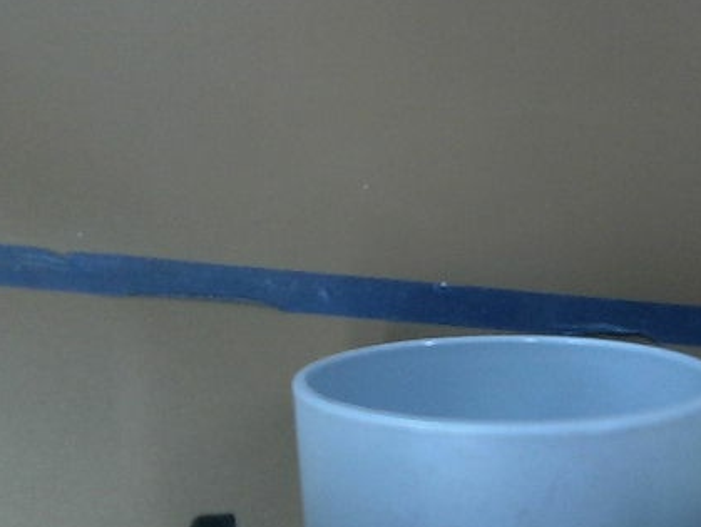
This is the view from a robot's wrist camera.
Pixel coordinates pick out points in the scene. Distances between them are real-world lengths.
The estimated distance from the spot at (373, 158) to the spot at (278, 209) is 2.6 cm.
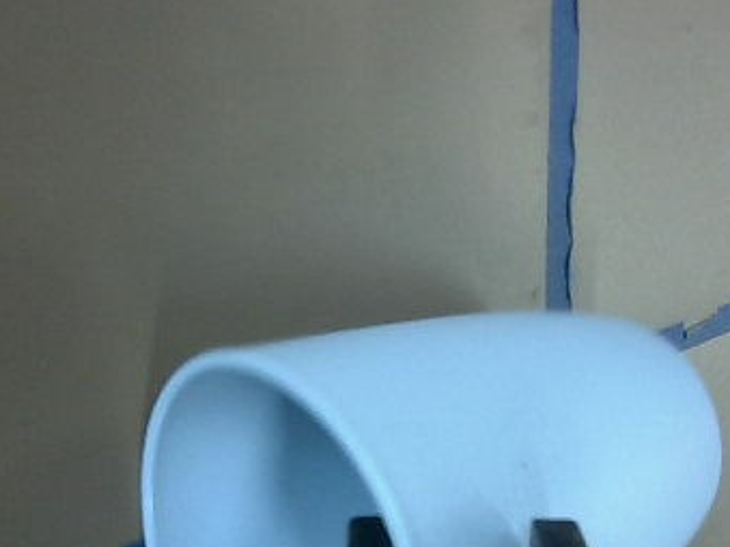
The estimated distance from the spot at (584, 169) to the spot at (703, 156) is 5.0 cm.
